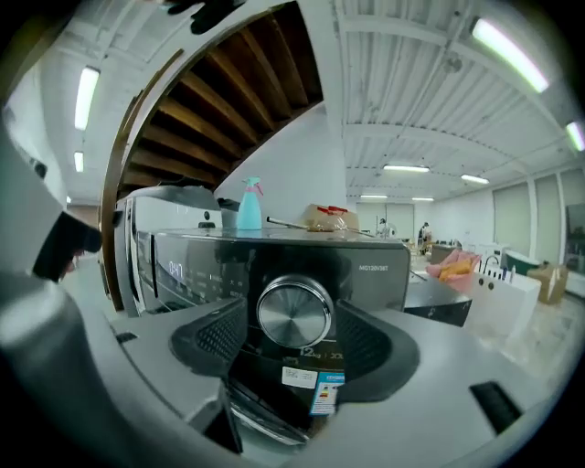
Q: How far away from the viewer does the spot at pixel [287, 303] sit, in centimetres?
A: 9 cm.
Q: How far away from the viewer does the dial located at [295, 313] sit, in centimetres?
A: 9 cm.
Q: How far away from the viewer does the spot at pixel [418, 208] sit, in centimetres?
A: 429 cm.
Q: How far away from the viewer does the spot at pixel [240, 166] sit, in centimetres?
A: 178 cm.
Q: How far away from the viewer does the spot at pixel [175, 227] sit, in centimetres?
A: 53 cm.
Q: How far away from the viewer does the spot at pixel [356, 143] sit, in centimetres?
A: 257 cm.
